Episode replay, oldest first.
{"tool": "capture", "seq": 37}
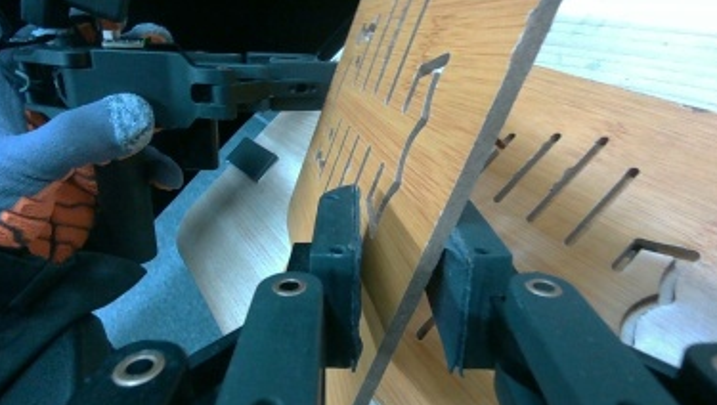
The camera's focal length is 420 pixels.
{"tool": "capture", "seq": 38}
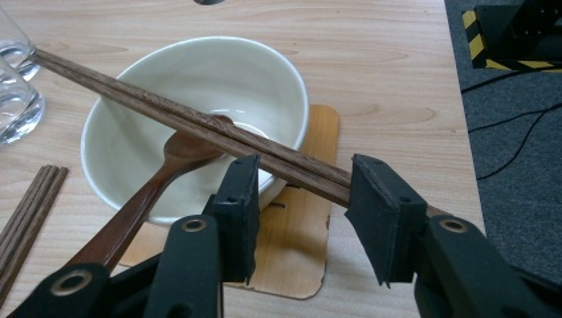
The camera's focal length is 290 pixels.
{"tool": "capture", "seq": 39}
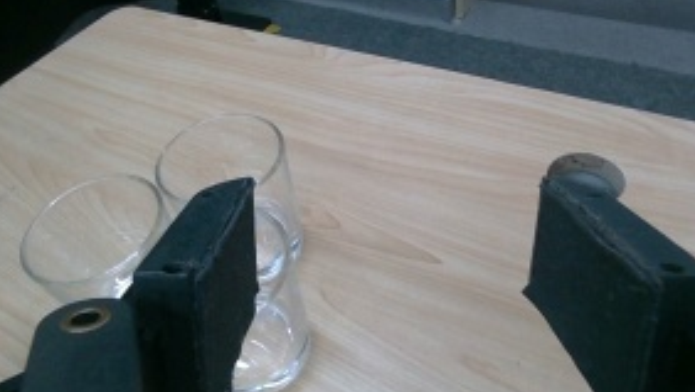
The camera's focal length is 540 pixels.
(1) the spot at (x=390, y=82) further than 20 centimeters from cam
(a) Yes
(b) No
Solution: (a) Yes
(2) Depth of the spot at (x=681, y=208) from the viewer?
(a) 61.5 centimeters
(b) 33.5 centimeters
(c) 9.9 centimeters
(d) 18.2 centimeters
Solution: (b) 33.5 centimeters
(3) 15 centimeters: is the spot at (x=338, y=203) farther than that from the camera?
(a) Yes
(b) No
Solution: (a) Yes
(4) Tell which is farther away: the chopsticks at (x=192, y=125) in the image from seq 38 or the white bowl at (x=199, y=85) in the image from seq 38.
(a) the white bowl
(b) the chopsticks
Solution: (a) the white bowl
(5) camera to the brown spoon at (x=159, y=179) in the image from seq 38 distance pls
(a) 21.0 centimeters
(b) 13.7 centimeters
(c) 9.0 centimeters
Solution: (b) 13.7 centimeters
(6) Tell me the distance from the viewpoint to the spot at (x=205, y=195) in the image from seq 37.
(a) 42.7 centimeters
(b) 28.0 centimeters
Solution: (b) 28.0 centimeters
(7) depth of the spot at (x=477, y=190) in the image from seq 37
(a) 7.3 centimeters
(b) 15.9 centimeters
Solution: (b) 15.9 centimeters
